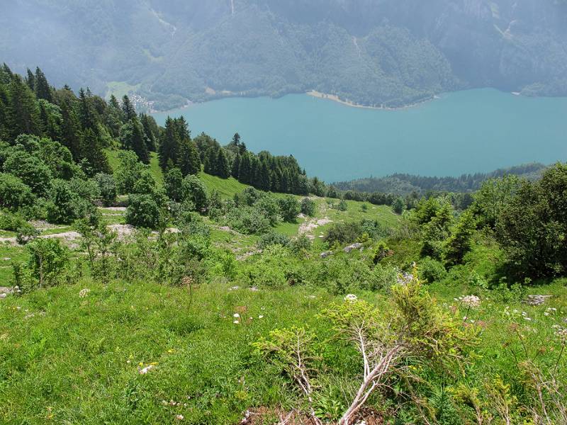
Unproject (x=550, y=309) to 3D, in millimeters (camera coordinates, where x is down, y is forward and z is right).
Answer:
(3793, 12039, 10387)

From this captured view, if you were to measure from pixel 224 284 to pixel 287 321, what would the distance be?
6.25m

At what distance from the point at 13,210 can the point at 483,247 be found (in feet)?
181

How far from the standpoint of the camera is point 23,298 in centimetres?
1096

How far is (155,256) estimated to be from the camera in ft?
59.2

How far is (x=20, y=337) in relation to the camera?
27.4 feet

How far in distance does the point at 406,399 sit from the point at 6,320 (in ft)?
36.9

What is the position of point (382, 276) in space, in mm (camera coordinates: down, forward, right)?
(3879, 18703, 5979)

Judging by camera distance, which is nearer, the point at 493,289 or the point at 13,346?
the point at 13,346

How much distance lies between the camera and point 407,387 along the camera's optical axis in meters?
5.40

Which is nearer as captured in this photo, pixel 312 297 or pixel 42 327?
pixel 42 327

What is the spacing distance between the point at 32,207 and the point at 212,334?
48106mm

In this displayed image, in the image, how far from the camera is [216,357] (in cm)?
686

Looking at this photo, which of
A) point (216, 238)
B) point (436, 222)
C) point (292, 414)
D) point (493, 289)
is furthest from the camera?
point (216, 238)

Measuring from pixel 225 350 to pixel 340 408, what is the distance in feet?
10.1

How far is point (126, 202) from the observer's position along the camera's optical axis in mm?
61844

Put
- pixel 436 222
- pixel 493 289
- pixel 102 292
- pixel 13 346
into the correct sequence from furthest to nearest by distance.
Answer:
pixel 436 222, pixel 493 289, pixel 102 292, pixel 13 346

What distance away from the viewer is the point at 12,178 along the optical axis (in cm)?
4328

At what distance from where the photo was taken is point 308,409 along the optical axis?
17.2 feet

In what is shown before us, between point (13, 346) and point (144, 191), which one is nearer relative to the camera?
point (13, 346)

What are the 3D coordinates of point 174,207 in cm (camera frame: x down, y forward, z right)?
(-107, 6228, -2191)

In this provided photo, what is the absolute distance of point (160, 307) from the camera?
972 centimetres

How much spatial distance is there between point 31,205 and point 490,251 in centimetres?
5554
